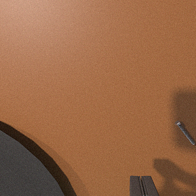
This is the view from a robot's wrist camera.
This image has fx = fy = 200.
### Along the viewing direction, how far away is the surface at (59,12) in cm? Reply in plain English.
The camera is 14.6 centimeters from the surface at (59,12).

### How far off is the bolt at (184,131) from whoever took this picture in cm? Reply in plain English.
Approximately 16.7 centimeters.

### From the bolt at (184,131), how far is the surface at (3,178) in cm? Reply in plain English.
The distance is about 16.4 centimeters.

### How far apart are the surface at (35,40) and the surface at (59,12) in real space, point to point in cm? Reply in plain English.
~2.7 centimeters

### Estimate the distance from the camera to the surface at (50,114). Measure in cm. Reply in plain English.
16.8 centimeters or so.

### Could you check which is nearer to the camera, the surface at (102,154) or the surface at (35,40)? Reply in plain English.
Closer: the surface at (35,40)

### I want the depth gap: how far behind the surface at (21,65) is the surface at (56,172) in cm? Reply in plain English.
That's about 2.7 centimeters.

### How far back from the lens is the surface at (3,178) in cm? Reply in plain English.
About 17.6 centimeters.

